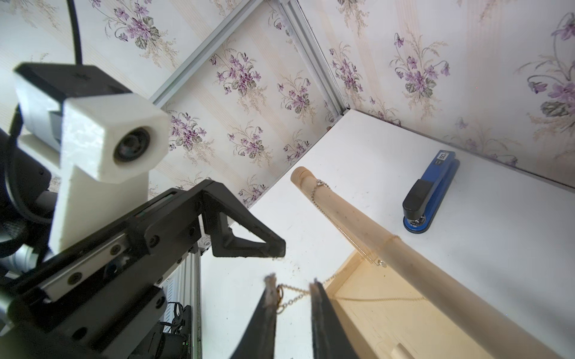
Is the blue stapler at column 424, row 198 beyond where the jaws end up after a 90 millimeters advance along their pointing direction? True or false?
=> True.
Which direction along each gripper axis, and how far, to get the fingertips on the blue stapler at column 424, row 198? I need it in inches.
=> right: 8.5 / down: 3.4 / forward: 8.6
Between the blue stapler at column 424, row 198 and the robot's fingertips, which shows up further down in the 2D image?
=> The robot's fingertips.
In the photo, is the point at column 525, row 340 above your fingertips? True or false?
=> False.
